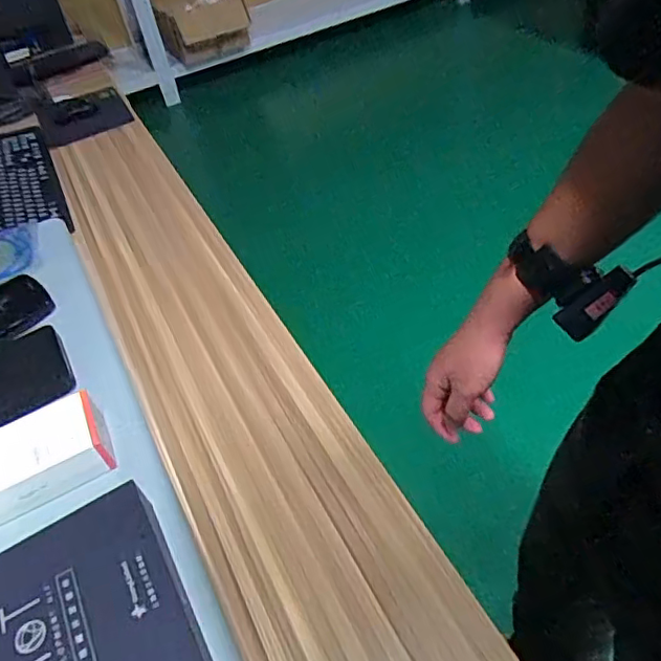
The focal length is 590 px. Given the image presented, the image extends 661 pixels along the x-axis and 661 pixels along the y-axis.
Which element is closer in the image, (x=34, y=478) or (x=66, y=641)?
(x=66, y=641)

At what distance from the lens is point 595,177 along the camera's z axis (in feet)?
1.488

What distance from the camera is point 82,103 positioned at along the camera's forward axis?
153.2 cm

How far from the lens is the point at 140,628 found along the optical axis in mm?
464

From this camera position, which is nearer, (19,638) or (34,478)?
(19,638)

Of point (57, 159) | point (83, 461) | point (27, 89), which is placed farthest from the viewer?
point (27, 89)

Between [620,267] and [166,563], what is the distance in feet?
1.480

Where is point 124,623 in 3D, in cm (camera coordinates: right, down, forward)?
(-16.0, 22.8, 46.4)

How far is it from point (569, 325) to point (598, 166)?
0.139 meters

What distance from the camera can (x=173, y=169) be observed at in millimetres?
1170

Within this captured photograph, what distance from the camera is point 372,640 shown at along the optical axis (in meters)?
0.555

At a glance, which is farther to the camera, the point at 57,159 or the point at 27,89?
the point at 27,89

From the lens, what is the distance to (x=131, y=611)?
0.469 meters

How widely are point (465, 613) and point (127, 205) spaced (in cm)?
105.1

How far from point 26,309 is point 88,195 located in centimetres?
51.9

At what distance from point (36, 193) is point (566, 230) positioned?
1.111 meters

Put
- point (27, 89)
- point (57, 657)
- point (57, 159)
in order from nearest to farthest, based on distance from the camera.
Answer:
point (57, 657)
point (57, 159)
point (27, 89)

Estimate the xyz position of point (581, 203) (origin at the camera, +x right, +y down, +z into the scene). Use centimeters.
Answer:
(19.7, -10.0, 46.6)

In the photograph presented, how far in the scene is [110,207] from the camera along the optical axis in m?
1.258

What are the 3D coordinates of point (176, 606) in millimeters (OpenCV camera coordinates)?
(-123, 220, 478)

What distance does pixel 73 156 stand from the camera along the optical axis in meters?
1.295

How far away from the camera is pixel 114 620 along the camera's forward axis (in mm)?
465

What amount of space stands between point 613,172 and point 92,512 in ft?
1.701
